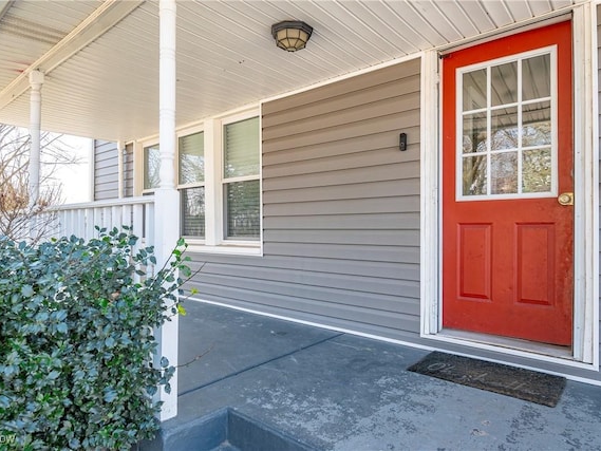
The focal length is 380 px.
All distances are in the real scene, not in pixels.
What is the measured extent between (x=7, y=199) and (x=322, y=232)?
3.59 m

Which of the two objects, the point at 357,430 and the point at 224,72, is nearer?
the point at 357,430

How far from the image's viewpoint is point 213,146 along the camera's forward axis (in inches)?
178

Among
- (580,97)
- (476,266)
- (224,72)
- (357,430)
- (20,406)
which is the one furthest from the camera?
(224,72)

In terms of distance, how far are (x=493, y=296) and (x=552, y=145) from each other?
3.40 feet

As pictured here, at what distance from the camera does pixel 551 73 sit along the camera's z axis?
7.80 feet

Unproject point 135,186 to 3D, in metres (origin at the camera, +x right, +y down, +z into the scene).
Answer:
(-2.51, -0.60, 5.72)

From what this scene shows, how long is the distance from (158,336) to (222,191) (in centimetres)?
284

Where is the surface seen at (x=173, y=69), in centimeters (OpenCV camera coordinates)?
(-64, -79, 190)

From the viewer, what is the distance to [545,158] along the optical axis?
240cm

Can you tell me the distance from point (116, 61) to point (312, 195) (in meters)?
2.01

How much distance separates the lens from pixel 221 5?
229 cm

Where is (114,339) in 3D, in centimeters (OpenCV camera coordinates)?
(-76, 47, 153)

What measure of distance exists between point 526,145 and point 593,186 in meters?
0.47

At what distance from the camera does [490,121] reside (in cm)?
262

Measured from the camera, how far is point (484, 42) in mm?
2606

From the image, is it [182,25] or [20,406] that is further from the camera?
[182,25]

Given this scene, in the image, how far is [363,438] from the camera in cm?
163

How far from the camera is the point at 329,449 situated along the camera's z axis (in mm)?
1550

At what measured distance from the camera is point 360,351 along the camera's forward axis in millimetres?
2753

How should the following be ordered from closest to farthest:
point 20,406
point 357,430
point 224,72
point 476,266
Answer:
point 20,406 < point 357,430 < point 476,266 < point 224,72

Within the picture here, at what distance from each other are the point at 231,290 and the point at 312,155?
1761 mm

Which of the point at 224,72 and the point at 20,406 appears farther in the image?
the point at 224,72
